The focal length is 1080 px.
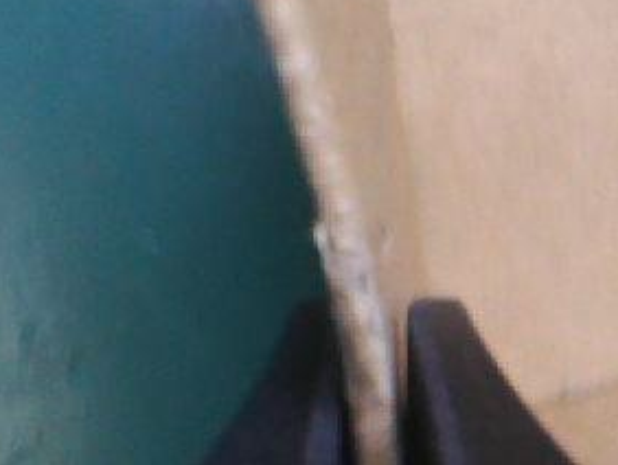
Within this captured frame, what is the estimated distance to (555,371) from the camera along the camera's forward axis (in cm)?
19.9

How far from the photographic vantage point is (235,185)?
8.20 inches

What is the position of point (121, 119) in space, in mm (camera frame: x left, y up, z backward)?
(36, 22, -207)

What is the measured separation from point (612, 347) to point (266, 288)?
65mm

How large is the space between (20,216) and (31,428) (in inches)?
1.62

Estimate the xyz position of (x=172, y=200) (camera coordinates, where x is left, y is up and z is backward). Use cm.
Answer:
(2.6, 0.6, -20.9)

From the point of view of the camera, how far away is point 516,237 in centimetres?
19.7

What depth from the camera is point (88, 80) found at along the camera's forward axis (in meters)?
0.21

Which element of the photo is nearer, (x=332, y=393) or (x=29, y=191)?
(x=332, y=393)

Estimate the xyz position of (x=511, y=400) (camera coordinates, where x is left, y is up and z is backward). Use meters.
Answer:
(-0.017, -0.014, -0.095)

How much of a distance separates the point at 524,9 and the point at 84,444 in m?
0.12

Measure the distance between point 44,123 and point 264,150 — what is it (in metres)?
0.04

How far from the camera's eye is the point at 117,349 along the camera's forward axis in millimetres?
215

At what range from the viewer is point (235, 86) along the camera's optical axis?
0.20 meters

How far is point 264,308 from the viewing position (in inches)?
8.35

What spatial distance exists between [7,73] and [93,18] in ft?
0.06

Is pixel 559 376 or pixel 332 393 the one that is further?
pixel 559 376

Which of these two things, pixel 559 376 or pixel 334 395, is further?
pixel 559 376

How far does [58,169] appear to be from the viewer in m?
0.21

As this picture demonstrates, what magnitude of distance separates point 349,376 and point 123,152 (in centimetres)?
11.8

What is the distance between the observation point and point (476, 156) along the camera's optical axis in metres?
0.20
